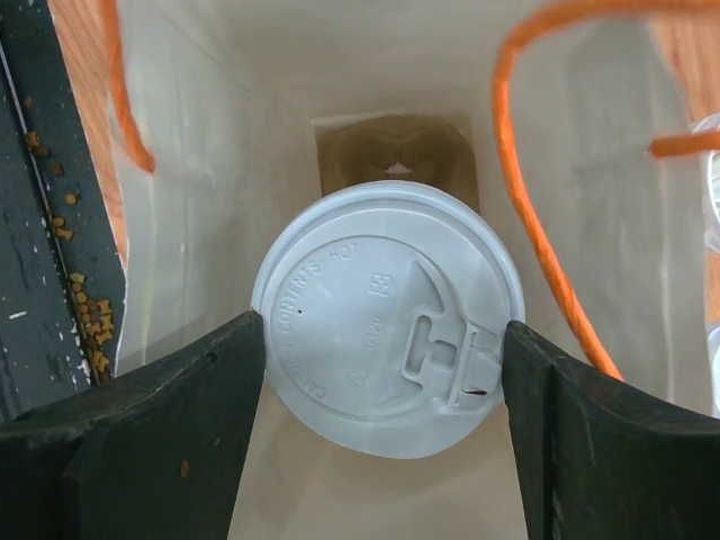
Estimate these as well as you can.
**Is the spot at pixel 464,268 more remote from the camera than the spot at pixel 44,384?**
No.

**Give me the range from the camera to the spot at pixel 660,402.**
The depth at the spot at pixel 660,402 is 7.9 cm.

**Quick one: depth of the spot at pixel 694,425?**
The depth of the spot at pixel 694,425 is 6.2 cm.

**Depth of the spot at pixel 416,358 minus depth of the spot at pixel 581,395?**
The depth gap between the spot at pixel 581,395 and the farther spot at pixel 416,358 is 6.4 cm.

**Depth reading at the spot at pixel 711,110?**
Seen from the camera, the spot at pixel 711,110 lies at a depth of 51.2 cm.

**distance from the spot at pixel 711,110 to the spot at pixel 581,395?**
The distance separating the spot at pixel 711,110 and the spot at pixel 581,395 is roughly 59.8 cm.

